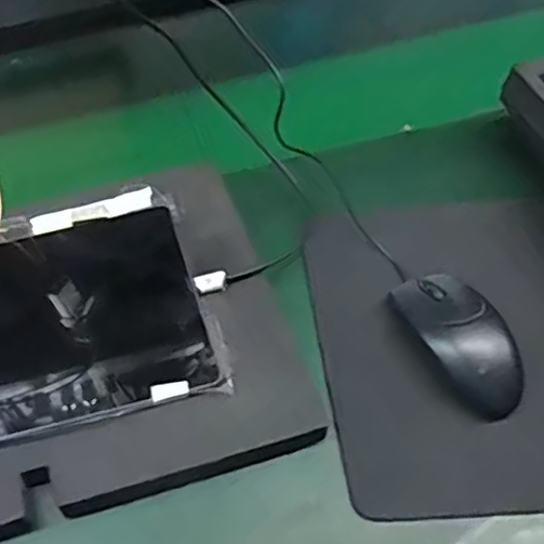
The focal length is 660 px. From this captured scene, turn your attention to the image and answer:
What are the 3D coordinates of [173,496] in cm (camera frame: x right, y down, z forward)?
(-6.7, 14.9, 43.2)

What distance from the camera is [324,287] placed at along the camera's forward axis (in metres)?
0.52

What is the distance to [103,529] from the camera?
16.40 inches

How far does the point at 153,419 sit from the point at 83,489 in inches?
2.46

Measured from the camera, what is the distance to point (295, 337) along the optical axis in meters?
0.49

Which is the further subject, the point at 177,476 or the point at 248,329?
the point at 248,329

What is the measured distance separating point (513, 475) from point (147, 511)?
23.5 centimetres

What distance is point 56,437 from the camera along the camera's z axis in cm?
41.7

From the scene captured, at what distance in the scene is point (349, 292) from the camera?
0.52 meters

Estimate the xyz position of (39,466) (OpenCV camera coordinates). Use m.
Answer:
(-0.151, 0.126, 0.408)

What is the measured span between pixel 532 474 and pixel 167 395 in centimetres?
23.8

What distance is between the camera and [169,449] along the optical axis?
0.42 metres

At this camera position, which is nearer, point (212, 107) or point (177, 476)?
point (177, 476)

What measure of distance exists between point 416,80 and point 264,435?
49.6cm

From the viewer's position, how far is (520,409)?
47.9 centimetres

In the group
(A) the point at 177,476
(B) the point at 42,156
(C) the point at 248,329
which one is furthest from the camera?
(B) the point at 42,156

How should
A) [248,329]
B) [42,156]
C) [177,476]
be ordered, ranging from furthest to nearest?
[42,156] → [248,329] → [177,476]

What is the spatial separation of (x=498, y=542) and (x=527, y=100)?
35.0cm

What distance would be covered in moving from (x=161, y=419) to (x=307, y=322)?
133 mm

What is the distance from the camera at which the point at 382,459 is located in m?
0.45

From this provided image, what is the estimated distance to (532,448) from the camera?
463 mm

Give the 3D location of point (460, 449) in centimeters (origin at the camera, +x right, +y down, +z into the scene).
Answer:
(11.9, 11.7, 46.1)

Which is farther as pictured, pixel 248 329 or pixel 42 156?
pixel 42 156
